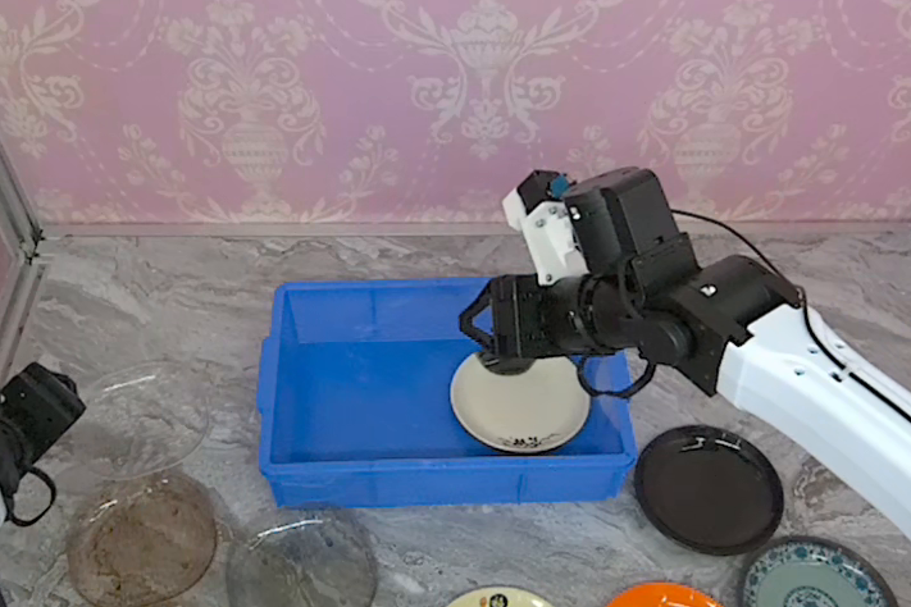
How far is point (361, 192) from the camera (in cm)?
122.7
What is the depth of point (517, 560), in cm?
94.9
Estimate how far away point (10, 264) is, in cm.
127.3
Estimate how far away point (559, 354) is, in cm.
74.9
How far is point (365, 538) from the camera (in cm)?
95.6
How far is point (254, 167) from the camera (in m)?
1.199
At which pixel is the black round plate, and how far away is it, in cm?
(710, 491), 96.4 cm
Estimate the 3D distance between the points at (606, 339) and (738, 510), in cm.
37.8
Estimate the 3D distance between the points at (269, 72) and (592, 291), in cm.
56.1
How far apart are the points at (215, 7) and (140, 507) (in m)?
0.540
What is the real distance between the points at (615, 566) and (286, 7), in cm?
67.7
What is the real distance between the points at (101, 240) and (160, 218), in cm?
8.1
